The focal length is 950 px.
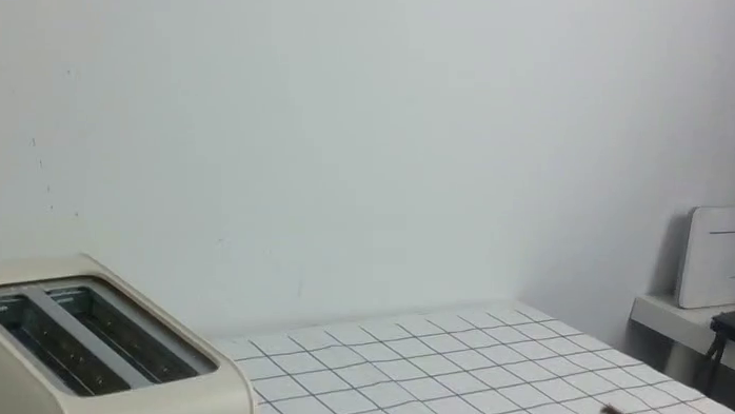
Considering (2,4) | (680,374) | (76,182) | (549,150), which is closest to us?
(2,4)

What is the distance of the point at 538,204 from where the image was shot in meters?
1.19

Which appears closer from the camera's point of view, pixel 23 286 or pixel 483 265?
pixel 23 286

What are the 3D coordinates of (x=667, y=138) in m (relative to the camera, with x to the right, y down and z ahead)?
(0.383, -0.087, 1.291)

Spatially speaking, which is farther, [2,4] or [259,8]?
[259,8]

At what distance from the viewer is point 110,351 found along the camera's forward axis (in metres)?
0.51

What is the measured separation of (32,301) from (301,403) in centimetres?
34.9

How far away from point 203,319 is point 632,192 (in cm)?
63.0

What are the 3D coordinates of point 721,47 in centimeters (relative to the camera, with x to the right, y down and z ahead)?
(44.7, -20.1, 128.7)

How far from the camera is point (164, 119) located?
0.84 m

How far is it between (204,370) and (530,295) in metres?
0.79

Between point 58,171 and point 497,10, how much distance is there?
49.6cm

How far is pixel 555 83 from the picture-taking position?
112.5 cm

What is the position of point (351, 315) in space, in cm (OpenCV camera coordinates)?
(-1.8, 12.1, 106.2)

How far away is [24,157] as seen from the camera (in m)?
0.77

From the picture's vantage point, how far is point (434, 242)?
3.616 feet

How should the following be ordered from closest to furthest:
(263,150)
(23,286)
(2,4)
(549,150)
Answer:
(23,286)
(2,4)
(263,150)
(549,150)

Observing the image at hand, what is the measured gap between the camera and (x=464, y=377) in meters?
0.97

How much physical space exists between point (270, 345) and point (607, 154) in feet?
1.70

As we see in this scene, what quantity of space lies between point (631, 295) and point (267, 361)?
651 mm

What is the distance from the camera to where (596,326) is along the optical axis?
1356mm

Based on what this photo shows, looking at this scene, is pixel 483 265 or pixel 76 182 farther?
pixel 483 265

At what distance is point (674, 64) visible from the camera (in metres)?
1.24
